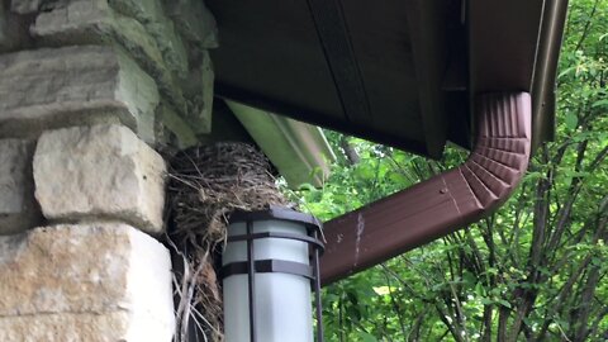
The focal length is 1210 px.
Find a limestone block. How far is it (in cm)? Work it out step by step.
Position in the image: (100, 176)
Edges: (34, 158), (164, 194)
Apparent size = √((164 − 34)² + (194 − 158)²) = 135 px
True size ≈ 16.7 cm
Depth = focal length × true size / apparent size = 1210 × 16.7 / 135 = 149.7 cm
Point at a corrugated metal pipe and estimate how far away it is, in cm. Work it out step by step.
Position in the image: (437, 194)
Edges: (323, 278), (528, 128)
Apparent size = √((528 − 323)² + (278 − 128)²) = 254 px
True size ≈ 37.6 cm
Depth = focal length × true size / apparent size = 1210 × 37.6 / 254 = 179.1 cm
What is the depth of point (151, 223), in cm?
153.4
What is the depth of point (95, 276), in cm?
145.5
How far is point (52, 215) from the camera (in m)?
1.496
